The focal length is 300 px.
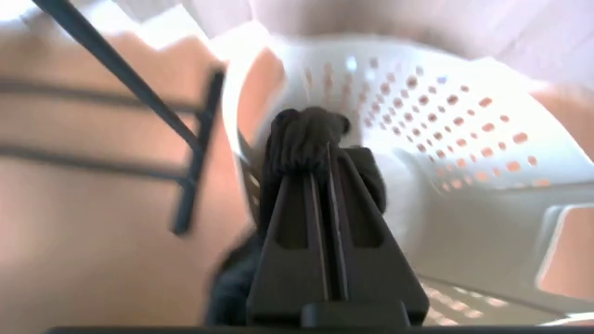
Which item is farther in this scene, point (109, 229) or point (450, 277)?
point (109, 229)

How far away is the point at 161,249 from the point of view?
0.651 meters

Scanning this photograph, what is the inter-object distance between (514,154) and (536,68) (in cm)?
43.8

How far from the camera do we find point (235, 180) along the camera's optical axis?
69.1cm

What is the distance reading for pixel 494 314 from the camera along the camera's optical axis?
34.3 cm

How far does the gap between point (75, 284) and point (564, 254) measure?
106.0 centimetres

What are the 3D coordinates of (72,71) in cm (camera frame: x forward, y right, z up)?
(77.8, -58.9, 25.1)

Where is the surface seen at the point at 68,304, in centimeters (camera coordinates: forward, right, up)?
(61.8, -47.8, -28.8)

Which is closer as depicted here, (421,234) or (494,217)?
(494,217)

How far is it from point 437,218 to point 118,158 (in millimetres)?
726

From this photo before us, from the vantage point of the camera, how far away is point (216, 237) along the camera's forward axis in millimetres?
657

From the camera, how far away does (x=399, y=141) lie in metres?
0.648

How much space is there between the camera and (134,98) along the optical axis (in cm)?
75.0

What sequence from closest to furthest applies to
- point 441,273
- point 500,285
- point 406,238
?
point 500,285, point 441,273, point 406,238

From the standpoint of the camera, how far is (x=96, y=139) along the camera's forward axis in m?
0.723

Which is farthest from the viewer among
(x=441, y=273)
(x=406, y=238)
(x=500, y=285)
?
(x=406, y=238)

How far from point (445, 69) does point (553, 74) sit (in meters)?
0.516

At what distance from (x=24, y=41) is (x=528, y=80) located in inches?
53.03

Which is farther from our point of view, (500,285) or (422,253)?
(422,253)

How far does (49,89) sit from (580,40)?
1.234 meters

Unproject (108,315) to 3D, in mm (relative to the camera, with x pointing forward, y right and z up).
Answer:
(613, -391, -308)

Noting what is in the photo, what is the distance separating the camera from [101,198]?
68.4 centimetres

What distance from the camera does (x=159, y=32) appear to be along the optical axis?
79.5 cm
